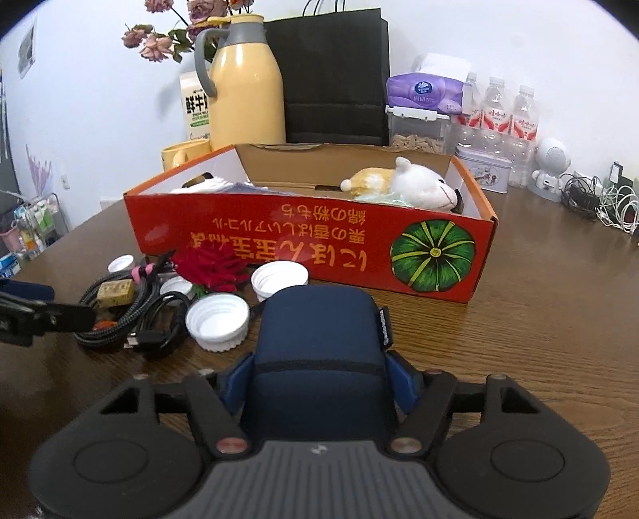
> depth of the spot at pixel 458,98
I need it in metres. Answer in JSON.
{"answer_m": 0.368}
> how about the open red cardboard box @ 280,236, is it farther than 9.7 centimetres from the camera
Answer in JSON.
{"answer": true}
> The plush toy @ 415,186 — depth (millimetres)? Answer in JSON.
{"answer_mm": 228}
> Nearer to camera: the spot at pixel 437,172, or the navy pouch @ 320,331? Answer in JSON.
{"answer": "navy pouch @ 320,331"}
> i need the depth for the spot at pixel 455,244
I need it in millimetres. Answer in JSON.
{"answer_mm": 180}
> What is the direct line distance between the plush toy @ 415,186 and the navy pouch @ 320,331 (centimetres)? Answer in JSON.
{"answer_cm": 16.2}
